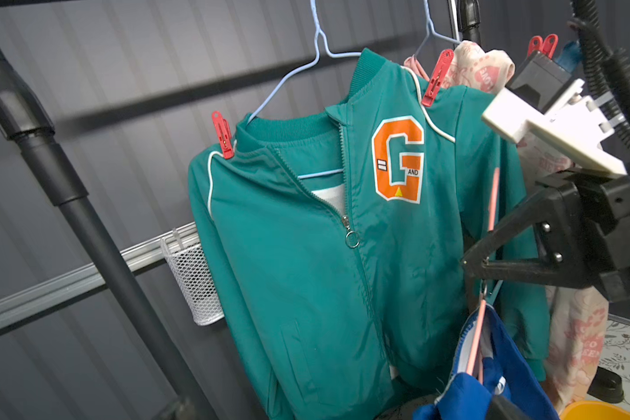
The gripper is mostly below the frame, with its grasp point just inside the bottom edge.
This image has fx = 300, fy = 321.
the white perforated plastic basket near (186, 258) lateral side relative to the gripper - Left
remaining fingertip advance to the white perforated plastic basket - 28.3 cm
